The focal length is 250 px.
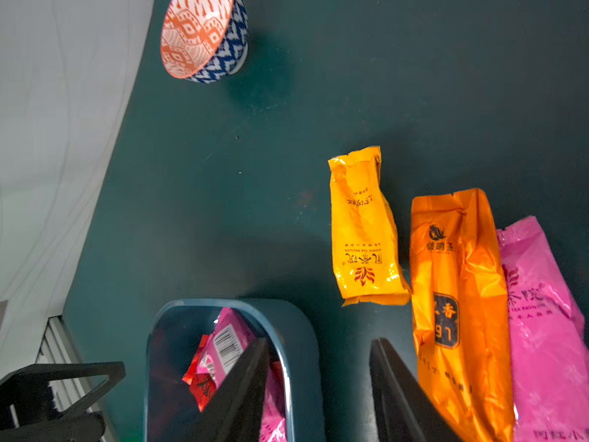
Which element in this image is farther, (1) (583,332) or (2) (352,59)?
(2) (352,59)

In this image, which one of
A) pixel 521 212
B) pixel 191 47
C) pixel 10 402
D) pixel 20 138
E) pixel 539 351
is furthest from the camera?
pixel 20 138

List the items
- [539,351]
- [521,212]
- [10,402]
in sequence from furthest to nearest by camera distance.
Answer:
[10,402], [521,212], [539,351]

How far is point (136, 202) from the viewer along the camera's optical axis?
41.1cm

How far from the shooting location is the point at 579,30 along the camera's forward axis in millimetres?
155

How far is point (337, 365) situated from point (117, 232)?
411 mm

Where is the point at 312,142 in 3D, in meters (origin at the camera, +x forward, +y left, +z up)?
(0.252, -0.019, 0.075)

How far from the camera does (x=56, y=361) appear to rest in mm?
492

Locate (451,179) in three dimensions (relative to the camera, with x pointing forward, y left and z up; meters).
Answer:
(0.184, -0.120, 0.029)

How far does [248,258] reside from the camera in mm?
277

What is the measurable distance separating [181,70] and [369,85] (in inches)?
8.63

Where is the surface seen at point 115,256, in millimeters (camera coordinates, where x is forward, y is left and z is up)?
(426, 297, -54)

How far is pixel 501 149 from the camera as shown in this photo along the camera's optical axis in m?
0.169

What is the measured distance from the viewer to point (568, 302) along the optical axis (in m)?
0.125

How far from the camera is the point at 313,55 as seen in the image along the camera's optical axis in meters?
0.263

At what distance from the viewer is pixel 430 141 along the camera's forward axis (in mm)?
194

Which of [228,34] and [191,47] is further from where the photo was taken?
[191,47]

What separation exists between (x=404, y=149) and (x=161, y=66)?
423 millimetres

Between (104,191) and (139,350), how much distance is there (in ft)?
0.927

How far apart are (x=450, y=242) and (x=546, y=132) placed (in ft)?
0.334

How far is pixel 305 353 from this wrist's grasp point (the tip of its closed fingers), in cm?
10.7

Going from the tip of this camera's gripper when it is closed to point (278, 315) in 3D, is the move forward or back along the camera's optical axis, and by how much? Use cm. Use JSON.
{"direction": "forward", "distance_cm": 9.4}

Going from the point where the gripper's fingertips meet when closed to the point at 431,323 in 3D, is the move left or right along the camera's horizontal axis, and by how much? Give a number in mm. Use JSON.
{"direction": "right", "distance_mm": 78}

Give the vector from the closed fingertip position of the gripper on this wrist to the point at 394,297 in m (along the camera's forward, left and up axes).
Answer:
(0.072, -0.064, 0.001)

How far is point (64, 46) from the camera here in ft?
1.273

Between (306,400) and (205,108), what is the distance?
340 mm
